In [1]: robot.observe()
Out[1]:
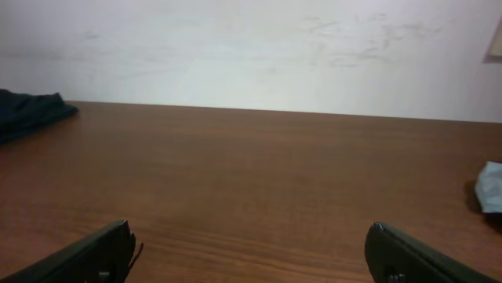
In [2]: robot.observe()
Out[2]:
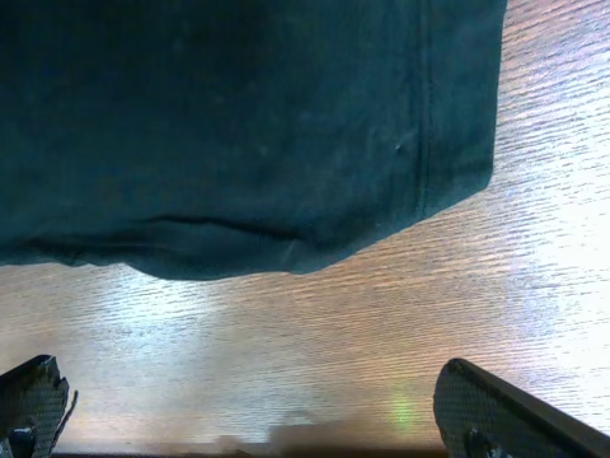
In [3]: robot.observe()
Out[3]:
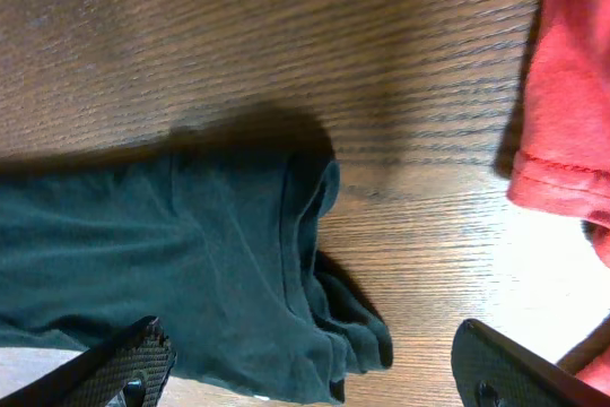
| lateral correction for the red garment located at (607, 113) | right: 0.074 metres |
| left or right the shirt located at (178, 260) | left |
